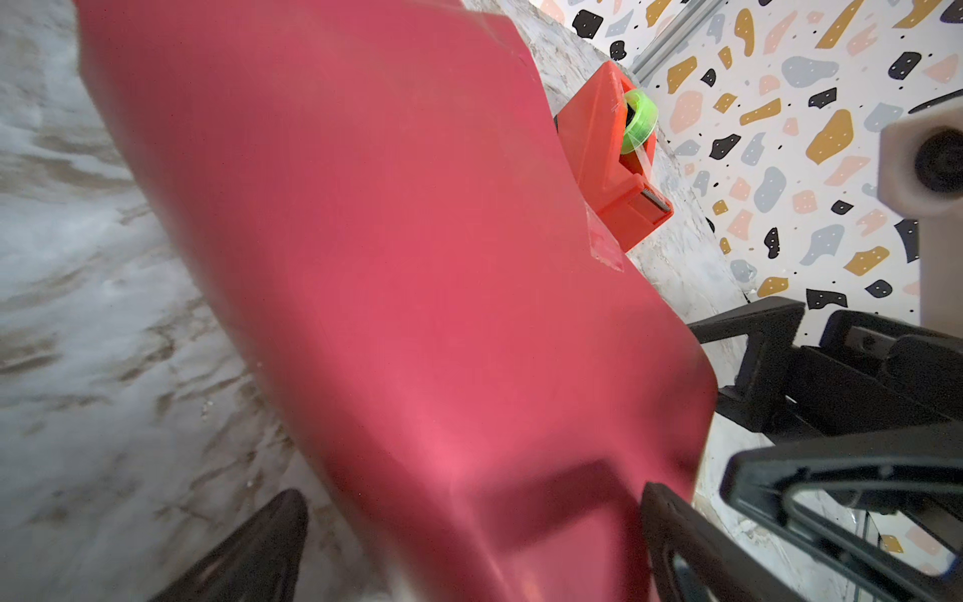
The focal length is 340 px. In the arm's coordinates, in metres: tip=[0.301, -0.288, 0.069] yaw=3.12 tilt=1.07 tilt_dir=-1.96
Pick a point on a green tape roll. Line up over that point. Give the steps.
Green tape roll: pixel (640, 126)
Spot straight below the gripper: (471, 513)
Error right in the picture ≈ 0.147 m
Error up in the picture ≈ 0.252 m
Picture right, in the arm's axes = (cos(yaw), sin(yaw)) = (cos(3.12), sin(3.12)) = (-1.000, 0.022)
Picture up, in the arm's axes = (-sin(yaw), cos(yaw)) = (-0.022, -1.000)
Move = error right × picture right + error up × picture up = 0.147 × (-1.000, 0.022) + 0.252 × (-0.022, -1.000) = (-0.153, -0.249) m
Goal = tip + move = (0.301, -0.288) + (-0.153, -0.249) = (0.148, -0.537) m
Distance to move = √((-0.153)² + (-0.249)²) = 0.292 m
Lined up before the move (within 0.02 m)? 0.292 ≥ 0.02, so no
